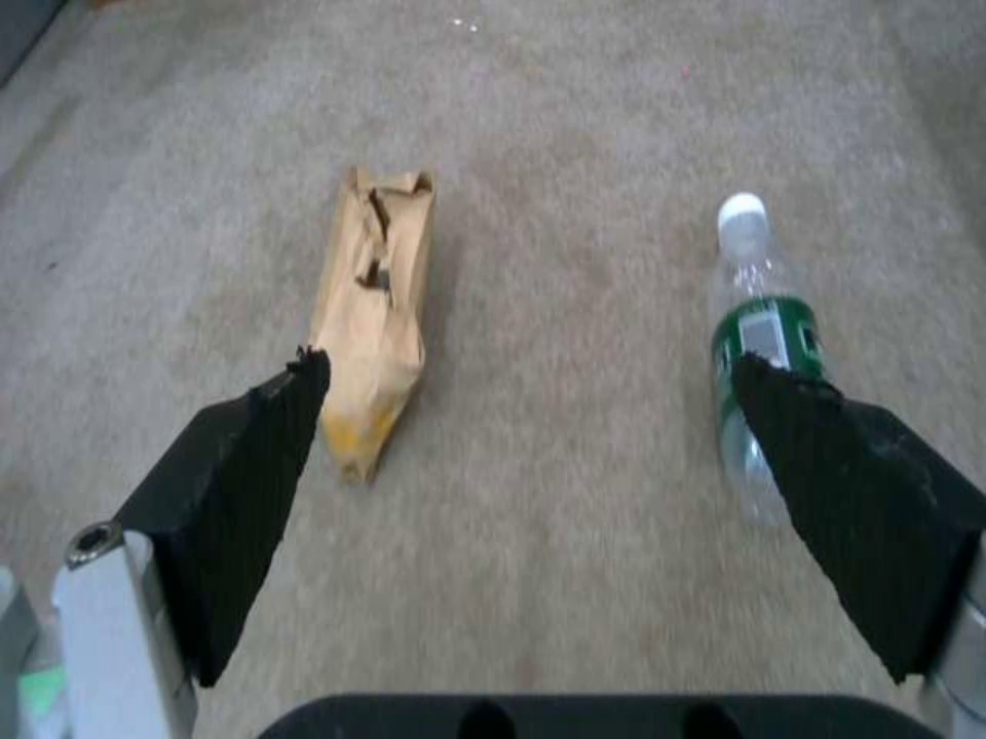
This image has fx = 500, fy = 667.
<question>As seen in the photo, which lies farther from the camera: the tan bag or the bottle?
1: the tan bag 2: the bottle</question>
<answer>1</answer>
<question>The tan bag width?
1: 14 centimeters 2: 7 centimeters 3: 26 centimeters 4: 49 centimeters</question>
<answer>2</answer>
